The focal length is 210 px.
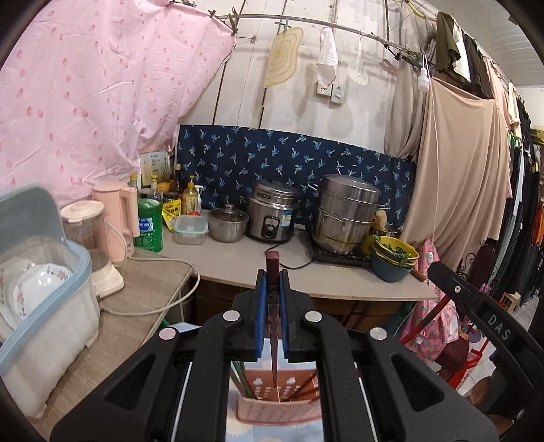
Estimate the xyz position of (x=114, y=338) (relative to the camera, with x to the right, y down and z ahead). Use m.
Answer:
(-0.344, 0.256, 0.301)

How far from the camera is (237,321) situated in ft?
0.251

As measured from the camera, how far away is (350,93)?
107.1 centimetres

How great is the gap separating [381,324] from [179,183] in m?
1.324

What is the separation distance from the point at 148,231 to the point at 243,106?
0.894 metres

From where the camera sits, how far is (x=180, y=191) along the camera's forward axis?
103.9cm

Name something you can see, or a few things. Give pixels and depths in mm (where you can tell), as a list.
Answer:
- counter (238,265): 754 mm
- rice cooker (272,214): 915 mm
- pink slotted utensil holder (272,405)
- dark red chopstick (273,269)

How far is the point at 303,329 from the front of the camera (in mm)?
72

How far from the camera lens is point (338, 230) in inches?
33.21

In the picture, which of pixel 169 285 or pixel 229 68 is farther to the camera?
pixel 229 68

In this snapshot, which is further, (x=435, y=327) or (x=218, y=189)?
(x=218, y=189)

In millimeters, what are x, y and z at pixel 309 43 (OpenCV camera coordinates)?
(235, -1124, 959)

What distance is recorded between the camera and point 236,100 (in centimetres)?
110.0

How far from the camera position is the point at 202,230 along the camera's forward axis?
82.4cm

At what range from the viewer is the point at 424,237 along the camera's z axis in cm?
105.1

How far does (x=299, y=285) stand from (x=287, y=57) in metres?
1.035

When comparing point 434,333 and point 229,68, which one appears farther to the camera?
point 229,68

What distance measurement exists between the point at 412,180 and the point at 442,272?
1209 millimetres
